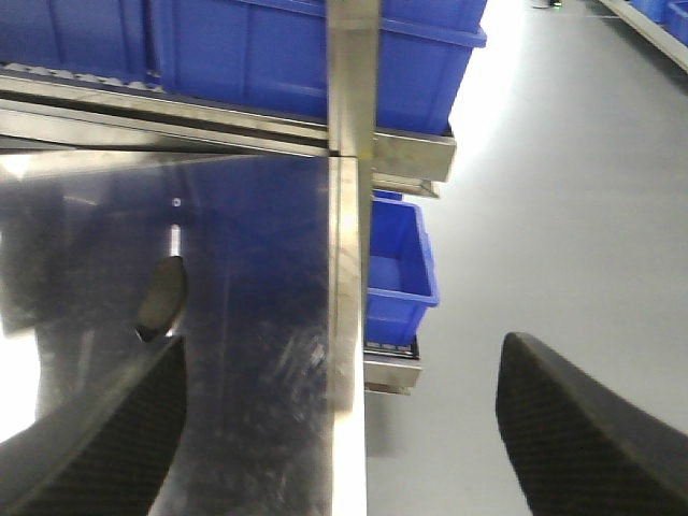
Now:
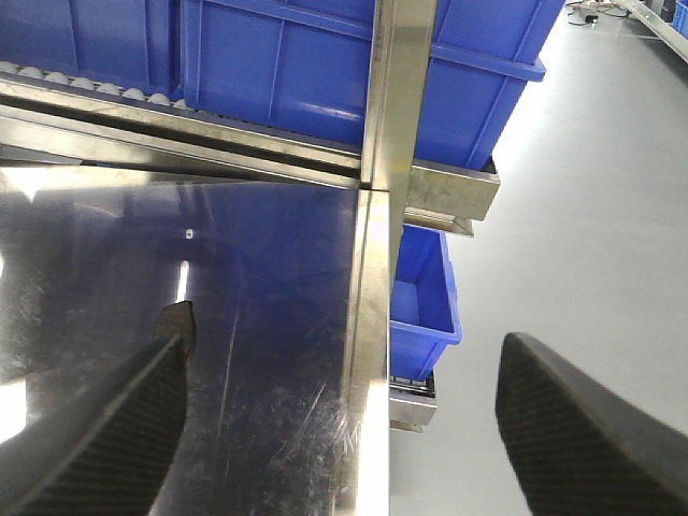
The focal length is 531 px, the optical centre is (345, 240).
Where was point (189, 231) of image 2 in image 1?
[176, 200]
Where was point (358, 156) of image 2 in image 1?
[325, 127]
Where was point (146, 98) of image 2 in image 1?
[126, 85]
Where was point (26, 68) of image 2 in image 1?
[10, 64]
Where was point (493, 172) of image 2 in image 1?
[451, 136]
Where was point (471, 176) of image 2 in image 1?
[431, 140]
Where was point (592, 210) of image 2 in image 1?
[561, 182]
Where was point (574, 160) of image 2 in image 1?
[542, 137]
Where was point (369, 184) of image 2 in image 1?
[337, 151]
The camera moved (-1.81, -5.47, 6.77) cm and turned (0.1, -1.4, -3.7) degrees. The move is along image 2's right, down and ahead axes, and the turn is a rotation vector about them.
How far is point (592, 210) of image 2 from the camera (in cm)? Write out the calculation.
In image 1: (561, 182)
Lens distortion: small
Corrected for the turn = (561, 182) rotated by (-0.1, 1.4, 3.7) degrees = (580, 197)
Parallax in y = 197 − 210 = -13 px
Pixels from centre = 197 − 240 = -43 px
Depth = (focal length × move down − pixels from centre × move ahead) ÷ parallax = (531 × (-5.47) − (-43) × 6.77) ÷ (-13) = (-2904.57 − (-291.11)) ÷ (-13) = -2613.46 ÷ (-13) = 201.0 cm
